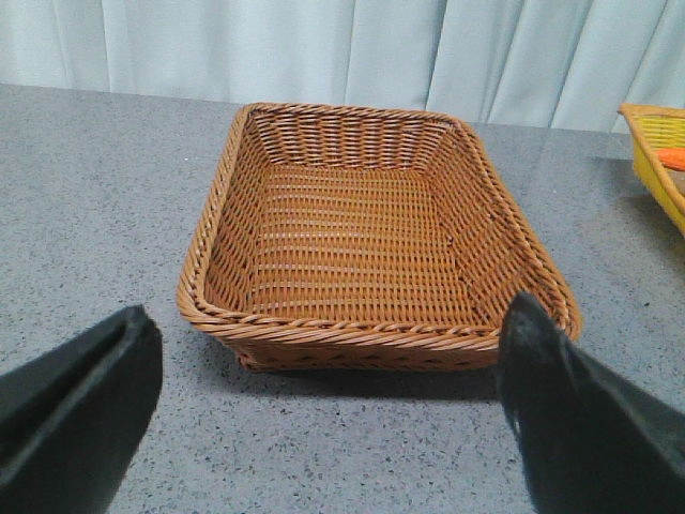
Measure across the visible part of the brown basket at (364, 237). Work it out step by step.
True span ≈ 24.1 cm
Edge pixels: (194, 236), (537, 238)
Span in pixels = √((537 - 194)² + (238 - 236)²) = 343 px
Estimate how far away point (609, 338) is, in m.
0.40
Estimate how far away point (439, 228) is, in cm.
48.4
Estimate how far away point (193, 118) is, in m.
0.67
